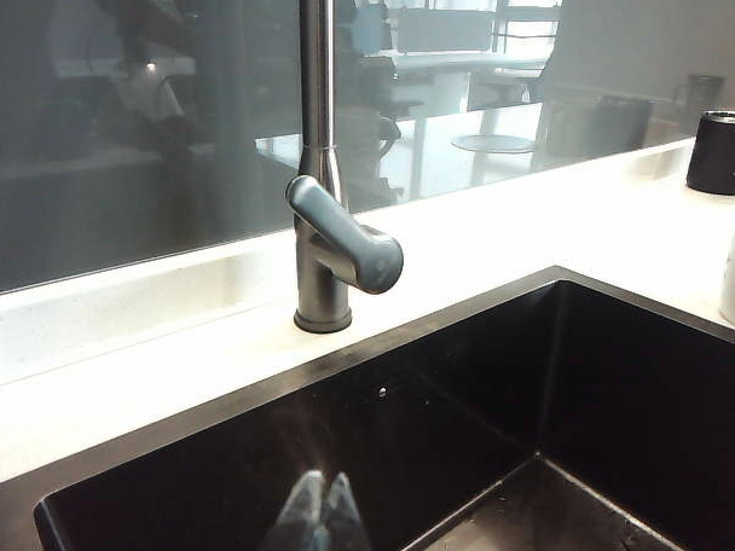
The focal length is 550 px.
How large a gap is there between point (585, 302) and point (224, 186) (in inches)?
13.27

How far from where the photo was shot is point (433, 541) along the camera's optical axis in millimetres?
489

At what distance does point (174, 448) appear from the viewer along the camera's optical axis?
31.2 cm

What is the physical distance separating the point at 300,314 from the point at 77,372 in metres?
0.161

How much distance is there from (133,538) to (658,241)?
611 millimetres

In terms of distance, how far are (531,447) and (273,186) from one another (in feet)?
1.232

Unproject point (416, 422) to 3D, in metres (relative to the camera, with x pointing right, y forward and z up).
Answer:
(0.040, 0.444, -0.119)

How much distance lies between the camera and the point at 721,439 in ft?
1.412

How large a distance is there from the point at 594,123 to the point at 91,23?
0.619 m

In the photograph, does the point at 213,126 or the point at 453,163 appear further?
the point at 453,163

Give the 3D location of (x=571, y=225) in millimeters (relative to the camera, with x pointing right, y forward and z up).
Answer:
(261, 698, 64)

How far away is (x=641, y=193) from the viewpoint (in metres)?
0.824

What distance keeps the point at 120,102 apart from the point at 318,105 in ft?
0.445

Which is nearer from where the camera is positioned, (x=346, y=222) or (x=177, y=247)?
(x=346, y=222)

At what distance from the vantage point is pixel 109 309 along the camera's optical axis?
0.406m

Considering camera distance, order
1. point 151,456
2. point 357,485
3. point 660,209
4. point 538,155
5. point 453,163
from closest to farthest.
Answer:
point 151,456 → point 357,485 → point 453,163 → point 538,155 → point 660,209

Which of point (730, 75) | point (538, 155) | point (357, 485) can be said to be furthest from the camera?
point (730, 75)

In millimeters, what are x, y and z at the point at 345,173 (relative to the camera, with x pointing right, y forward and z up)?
(-21, 516, 96)

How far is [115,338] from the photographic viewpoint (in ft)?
1.358

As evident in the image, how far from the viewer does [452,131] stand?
0.580m

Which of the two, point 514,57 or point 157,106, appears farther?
point 514,57

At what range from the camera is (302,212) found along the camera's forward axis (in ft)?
1.035

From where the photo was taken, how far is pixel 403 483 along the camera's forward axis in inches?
17.88
